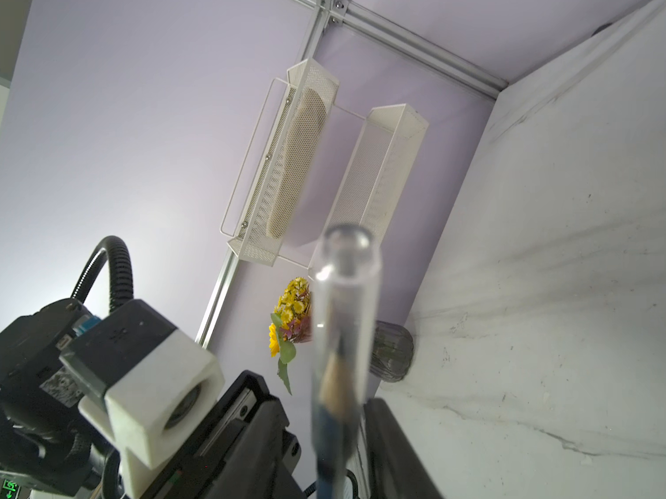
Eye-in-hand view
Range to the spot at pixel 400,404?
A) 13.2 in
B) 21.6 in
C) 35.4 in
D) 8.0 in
B
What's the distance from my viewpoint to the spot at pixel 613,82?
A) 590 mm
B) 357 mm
B
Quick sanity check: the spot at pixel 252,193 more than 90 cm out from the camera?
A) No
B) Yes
A
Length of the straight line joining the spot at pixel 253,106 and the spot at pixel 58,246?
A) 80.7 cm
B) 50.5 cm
B
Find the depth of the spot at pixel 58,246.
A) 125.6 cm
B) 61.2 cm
B
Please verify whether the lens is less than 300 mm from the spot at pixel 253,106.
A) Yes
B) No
B
